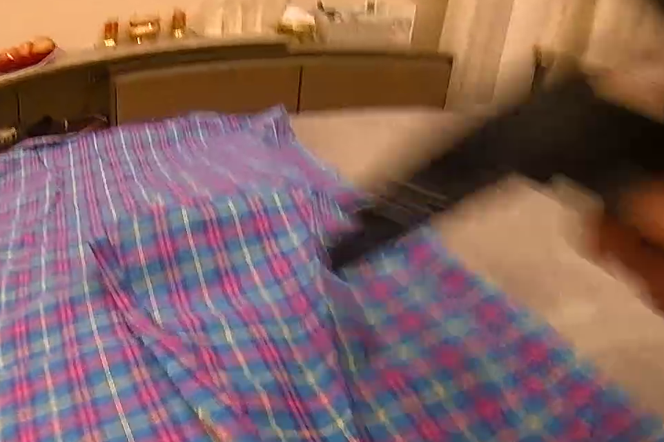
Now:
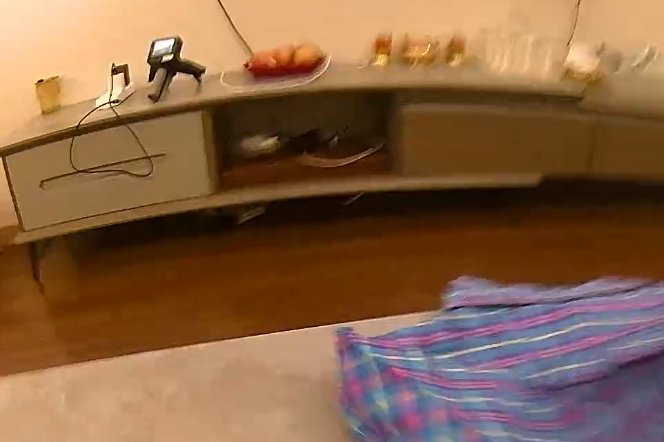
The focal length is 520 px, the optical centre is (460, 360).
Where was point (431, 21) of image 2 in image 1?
[159, 0]
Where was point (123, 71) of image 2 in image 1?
out of view
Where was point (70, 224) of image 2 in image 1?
out of view
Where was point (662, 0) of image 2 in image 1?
out of view
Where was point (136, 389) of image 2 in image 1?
out of view
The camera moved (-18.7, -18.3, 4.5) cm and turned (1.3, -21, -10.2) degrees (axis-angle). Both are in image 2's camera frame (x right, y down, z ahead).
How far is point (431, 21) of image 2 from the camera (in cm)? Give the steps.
Match in image 1: (159, 0)
Lens distortion: too large to triangulate
Depth ≈ 130.0 cm
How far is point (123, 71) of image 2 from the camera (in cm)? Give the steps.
Match in image 1: out of view, so can't triangulate
Depth ≈ 99.5 cm
